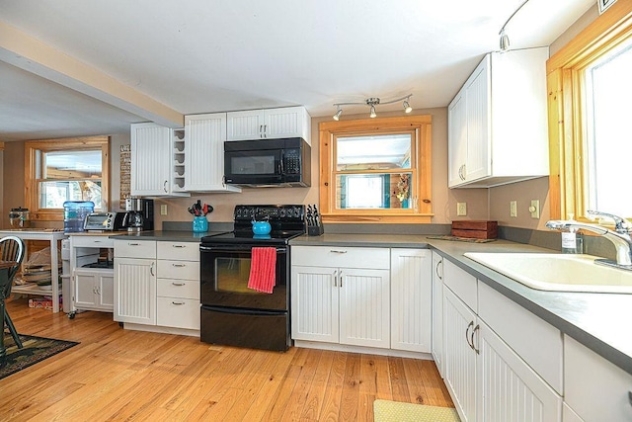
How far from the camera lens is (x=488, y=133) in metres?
1.81

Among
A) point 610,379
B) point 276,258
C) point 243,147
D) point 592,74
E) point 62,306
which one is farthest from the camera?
point 62,306

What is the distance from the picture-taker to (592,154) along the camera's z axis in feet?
5.14

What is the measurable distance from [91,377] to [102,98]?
1975 mm

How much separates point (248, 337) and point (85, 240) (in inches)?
83.2

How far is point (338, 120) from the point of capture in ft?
9.25

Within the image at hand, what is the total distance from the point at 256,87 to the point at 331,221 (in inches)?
54.9

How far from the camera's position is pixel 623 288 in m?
0.88

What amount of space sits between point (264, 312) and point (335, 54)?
6.27 ft

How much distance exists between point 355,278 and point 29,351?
2.59 meters

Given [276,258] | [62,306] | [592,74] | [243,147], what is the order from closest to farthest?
1. [592,74]
2. [276,258]
3. [243,147]
4. [62,306]

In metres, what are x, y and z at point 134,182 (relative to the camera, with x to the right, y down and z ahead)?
(-1.92, -0.30, 3.11)

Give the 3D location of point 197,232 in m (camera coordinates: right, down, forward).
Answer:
(-1.23, 0.23, 3.05)

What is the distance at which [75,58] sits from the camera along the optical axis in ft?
6.21

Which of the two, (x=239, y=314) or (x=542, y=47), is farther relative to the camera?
(x=239, y=314)

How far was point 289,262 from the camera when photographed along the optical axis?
2299mm

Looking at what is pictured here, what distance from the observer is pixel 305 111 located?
2766mm

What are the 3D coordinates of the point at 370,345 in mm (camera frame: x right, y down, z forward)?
(411, 1008, 2197)

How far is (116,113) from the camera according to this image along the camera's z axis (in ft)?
9.42

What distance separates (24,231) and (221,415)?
11.2 ft

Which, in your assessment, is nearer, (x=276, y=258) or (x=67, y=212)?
(x=276, y=258)

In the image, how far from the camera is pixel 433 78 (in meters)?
2.17

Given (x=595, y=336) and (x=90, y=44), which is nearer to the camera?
(x=595, y=336)
